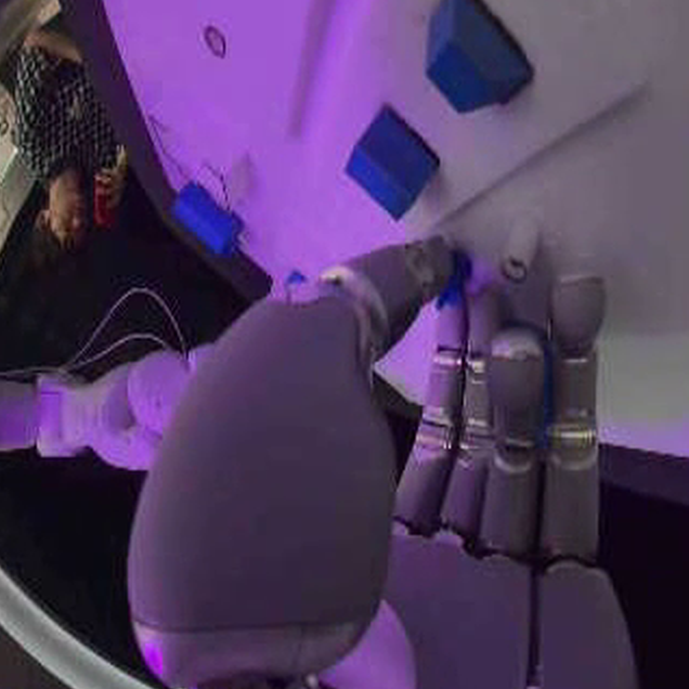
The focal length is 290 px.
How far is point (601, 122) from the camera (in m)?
0.049
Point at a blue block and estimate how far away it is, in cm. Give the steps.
Pixel: (391, 161)
Opposite edges: (363, 134), (419, 191)
Size in the image = √((419 - 363)² + (191 - 134)²) = 80 px
Real size ≈ 2.1 cm
Distance from the camera = focal length × real size / size in the image = 290 × 2.1 / 80 = 7.6 cm
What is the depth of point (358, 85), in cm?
7.8
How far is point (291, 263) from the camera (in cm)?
23.7
